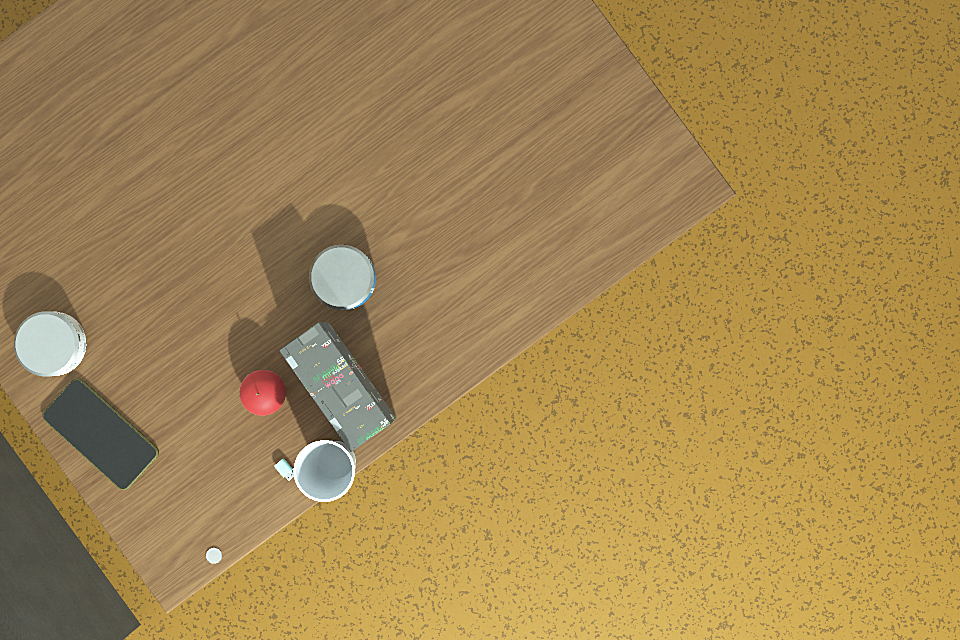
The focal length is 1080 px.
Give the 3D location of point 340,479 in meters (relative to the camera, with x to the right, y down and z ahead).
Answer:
(-0.184, 0.210, 1.422)

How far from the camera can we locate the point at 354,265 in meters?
1.403

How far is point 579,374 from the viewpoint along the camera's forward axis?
2052mm

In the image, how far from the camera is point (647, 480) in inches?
80.69

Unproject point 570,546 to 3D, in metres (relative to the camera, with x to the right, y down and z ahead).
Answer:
(0.172, 0.429, 2.048)

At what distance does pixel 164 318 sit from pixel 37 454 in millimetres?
788

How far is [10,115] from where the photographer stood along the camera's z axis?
4.728 feet

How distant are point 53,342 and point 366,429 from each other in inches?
16.94

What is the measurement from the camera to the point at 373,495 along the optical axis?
6.726 feet

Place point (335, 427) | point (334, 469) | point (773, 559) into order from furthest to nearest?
point (773, 559) → point (334, 469) → point (335, 427)

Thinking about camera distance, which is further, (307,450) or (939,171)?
(939,171)

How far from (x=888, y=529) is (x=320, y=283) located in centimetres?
125.5

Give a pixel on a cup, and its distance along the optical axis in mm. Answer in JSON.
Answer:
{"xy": [325, 470], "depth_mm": 1431}

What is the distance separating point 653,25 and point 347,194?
2.931 feet

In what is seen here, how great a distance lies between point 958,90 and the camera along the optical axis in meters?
2.057

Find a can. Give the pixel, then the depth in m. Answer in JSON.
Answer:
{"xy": [50, 343], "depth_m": 1.402}

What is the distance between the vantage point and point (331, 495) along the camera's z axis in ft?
4.406

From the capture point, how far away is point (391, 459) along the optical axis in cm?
205.1
